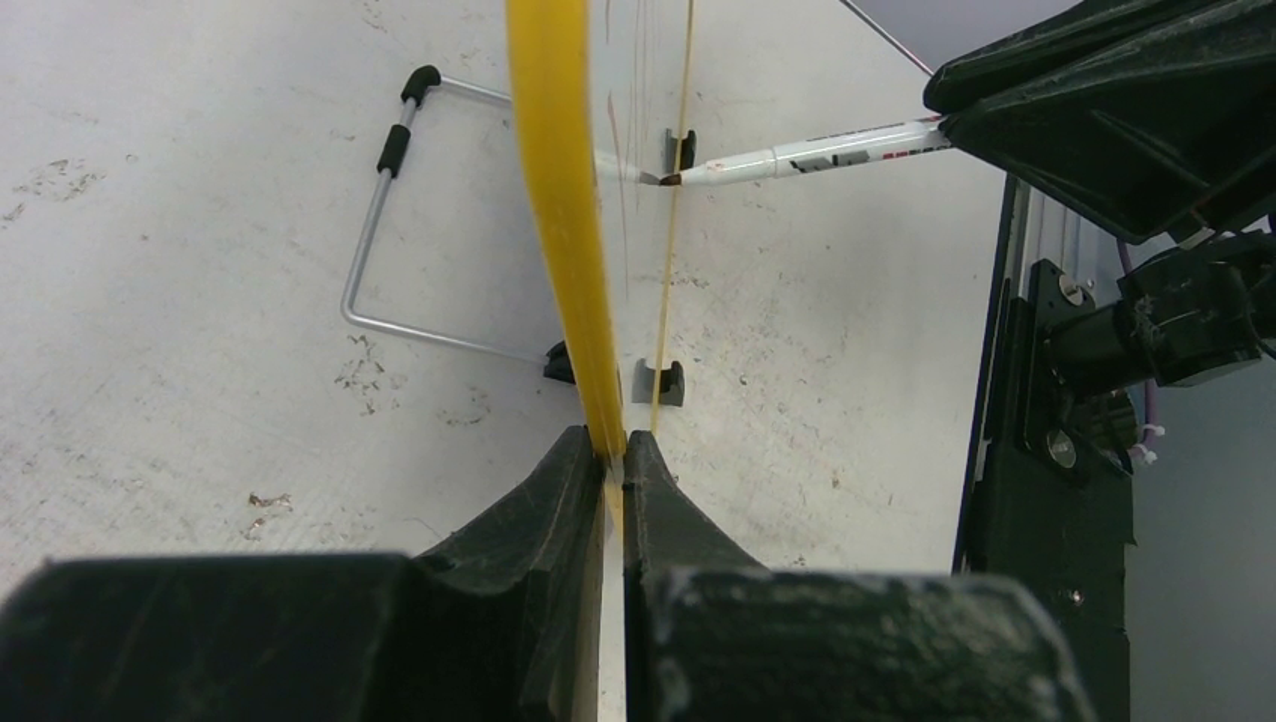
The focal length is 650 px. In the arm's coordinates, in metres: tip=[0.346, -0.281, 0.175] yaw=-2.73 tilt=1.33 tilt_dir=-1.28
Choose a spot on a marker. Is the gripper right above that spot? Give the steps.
Marker: at (906, 139)
Where the gripper would land: (465, 543)
Error right in the picture ≈ 0.080 m
Error up in the picture ≈ 0.097 m
Picture right, in the arm's axes = (cos(yaw), sin(yaw)) = (cos(-2.73), sin(-2.73)) = (-0.916, -0.400)
Picture up, in the arm's axes = (-sin(yaw), cos(yaw)) = (0.400, -0.916)
Move = error right × picture right + error up × picture up = 0.080 × (-0.916, -0.400) + 0.097 × (0.400, -0.916) = (-0.034, -0.121) m
Goal = tip + move = (0.346, -0.281) + (-0.034, -0.121) = (0.312, -0.402) m
Distance to move = √((-0.034)² + (-0.121)²) = 0.126 m
Lined up (within 0.02 m)? 0.126 ≥ 0.02, so no
